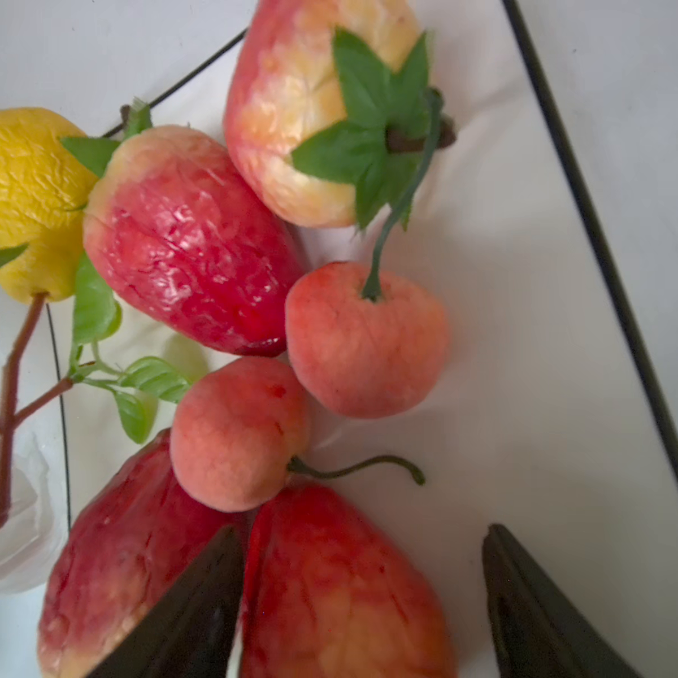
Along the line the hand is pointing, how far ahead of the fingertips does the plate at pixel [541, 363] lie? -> About 2.8 centimeters.
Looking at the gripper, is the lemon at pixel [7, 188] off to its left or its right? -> Left.
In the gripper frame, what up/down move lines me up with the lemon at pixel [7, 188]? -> Up 7.0 centimeters.
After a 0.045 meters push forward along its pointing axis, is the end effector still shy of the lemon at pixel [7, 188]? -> Yes.
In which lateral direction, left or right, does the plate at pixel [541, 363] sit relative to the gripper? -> Right.
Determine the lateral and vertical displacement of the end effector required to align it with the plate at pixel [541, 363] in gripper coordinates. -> Right 5.1 centimeters; up 3.3 centimeters.
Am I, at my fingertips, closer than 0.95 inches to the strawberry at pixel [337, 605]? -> Yes.
